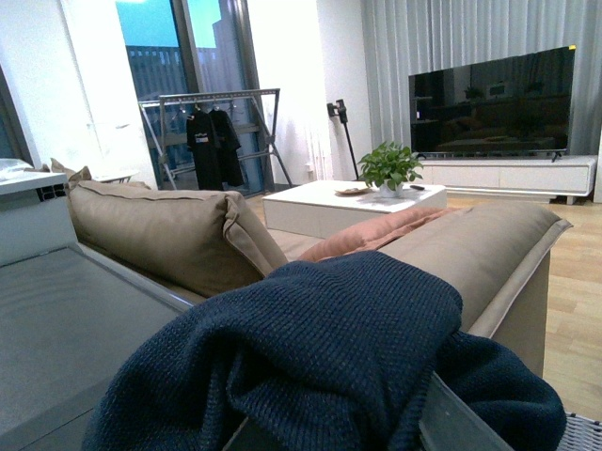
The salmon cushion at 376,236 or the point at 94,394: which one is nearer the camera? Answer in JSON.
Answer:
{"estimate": "point at 94,394"}
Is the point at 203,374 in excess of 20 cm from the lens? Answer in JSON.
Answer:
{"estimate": false}
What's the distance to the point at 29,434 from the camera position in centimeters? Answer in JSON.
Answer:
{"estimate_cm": 21.0}
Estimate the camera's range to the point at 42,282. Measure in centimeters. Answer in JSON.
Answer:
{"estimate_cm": 47.2}
